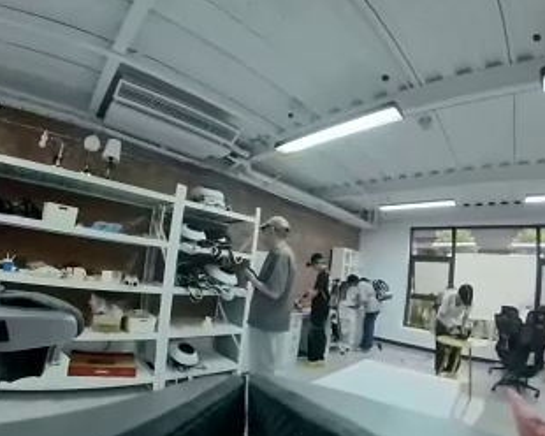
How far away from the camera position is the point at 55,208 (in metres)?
1.632

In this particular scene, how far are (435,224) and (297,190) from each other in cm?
324.7

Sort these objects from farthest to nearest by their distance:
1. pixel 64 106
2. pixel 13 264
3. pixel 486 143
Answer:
pixel 486 143, pixel 64 106, pixel 13 264

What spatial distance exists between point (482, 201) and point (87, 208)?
5.979 m

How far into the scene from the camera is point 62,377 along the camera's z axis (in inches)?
57.22

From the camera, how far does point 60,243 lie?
206.3cm

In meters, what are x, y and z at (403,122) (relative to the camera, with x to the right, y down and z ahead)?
(1.355, -1.000, 2.577)

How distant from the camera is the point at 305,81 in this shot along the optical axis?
2.182m

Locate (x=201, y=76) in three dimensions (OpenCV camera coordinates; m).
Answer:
(-0.604, -1.258, 2.160)

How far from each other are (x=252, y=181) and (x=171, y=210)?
4.516 ft

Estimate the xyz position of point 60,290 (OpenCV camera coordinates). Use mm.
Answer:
(-1987, 657, 1984)

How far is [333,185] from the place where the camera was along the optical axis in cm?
466.7

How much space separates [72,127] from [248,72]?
186.0 cm

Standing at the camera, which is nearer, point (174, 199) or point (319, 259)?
point (174, 199)

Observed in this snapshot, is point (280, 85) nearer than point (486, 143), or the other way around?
point (280, 85)

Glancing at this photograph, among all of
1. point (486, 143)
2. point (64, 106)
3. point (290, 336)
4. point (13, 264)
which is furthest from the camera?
point (290, 336)

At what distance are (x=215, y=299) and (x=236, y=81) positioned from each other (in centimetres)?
250.8

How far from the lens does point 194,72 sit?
2122 mm

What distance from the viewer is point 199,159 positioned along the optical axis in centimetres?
318.4

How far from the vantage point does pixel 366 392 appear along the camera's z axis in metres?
1.053

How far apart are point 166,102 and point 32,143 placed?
1.389m

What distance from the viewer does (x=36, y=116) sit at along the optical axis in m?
1.974
